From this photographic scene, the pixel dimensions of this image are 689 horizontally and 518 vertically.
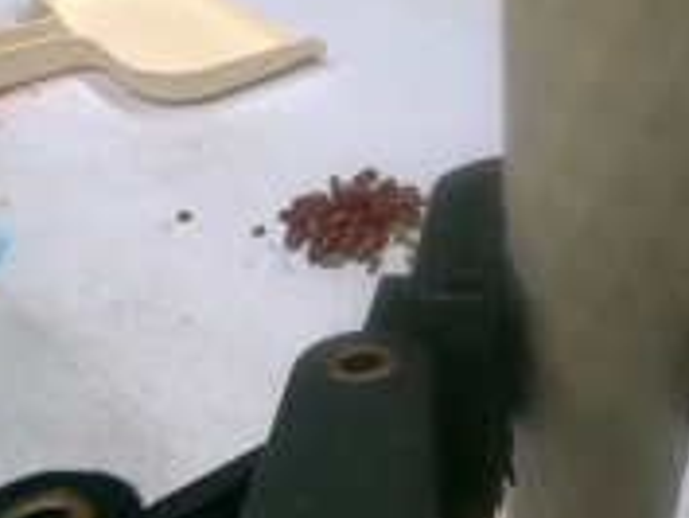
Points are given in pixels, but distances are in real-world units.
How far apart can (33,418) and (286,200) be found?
0.14m

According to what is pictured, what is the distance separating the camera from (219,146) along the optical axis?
426 millimetres

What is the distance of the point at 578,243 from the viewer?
0.248ft

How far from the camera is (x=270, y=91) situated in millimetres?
465

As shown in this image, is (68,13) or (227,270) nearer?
(227,270)

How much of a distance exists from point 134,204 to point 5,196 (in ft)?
0.18

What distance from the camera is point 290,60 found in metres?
0.48

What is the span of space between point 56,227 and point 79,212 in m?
0.01

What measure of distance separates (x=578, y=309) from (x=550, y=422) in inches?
0.69

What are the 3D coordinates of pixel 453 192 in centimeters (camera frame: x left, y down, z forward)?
(-1.3, -0.8, 9.8)

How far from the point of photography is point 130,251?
368 mm

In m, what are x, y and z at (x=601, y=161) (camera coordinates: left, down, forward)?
(-0.022, -0.008, 0.069)

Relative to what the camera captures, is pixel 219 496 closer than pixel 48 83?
Yes

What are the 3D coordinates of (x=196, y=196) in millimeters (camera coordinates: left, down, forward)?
(62, -28, 396)

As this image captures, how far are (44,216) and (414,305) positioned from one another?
0.34 m

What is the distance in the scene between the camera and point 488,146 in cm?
42.0

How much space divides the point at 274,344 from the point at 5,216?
0.14 metres

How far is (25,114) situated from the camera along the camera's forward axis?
1.480 feet

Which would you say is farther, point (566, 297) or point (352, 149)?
point (352, 149)

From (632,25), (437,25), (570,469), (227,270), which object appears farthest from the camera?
(437,25)

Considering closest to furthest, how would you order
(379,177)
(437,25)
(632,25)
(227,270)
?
(632,25) < (227,270) < (379,177) < (437,25)

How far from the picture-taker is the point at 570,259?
7.7 centimetres

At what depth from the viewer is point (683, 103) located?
0.210 feet
